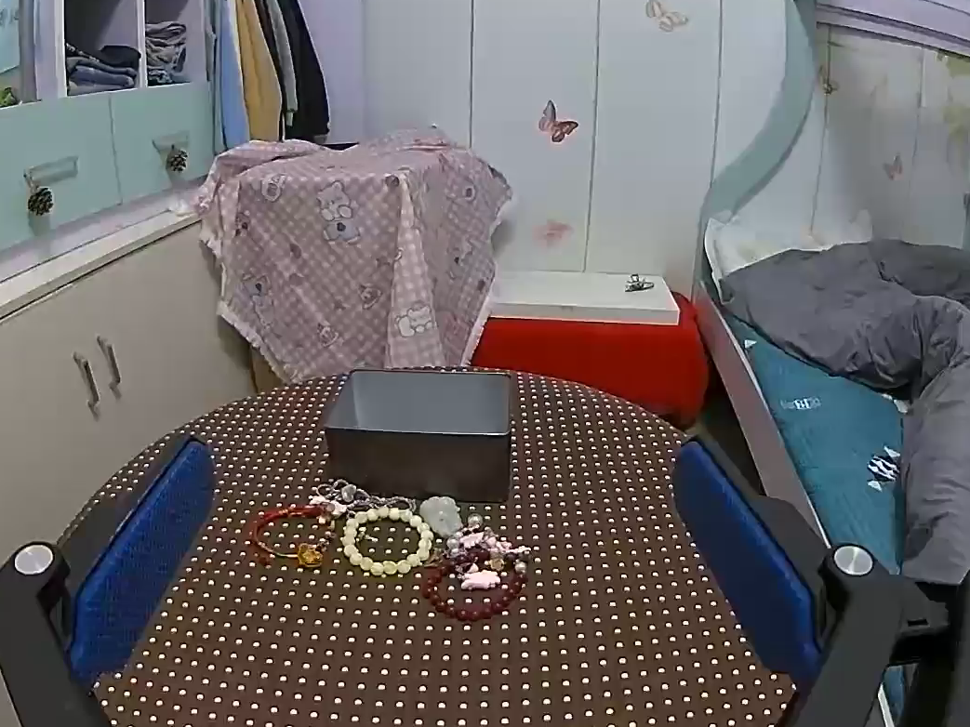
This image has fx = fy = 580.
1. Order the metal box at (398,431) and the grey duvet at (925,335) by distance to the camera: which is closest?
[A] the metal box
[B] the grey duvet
A
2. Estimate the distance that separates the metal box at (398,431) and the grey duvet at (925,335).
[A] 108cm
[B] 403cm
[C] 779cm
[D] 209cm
A
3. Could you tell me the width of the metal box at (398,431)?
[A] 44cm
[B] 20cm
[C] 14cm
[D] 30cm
C
